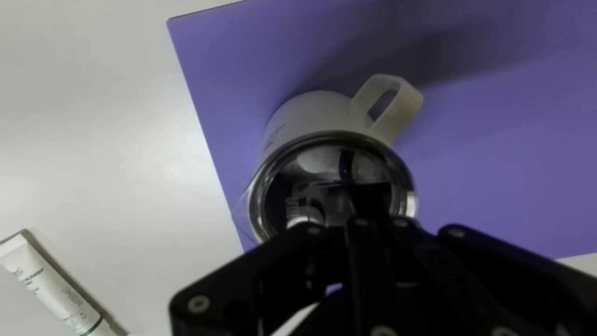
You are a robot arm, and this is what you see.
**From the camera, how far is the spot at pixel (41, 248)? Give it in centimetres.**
30.1 cm

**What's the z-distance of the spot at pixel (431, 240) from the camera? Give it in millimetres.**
117 mm

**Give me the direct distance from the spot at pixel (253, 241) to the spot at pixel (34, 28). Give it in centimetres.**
22.1 cm

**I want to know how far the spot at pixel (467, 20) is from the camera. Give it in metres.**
0.233 m

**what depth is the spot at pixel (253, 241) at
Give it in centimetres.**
30.1 cm

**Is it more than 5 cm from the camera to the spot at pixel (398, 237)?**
yes

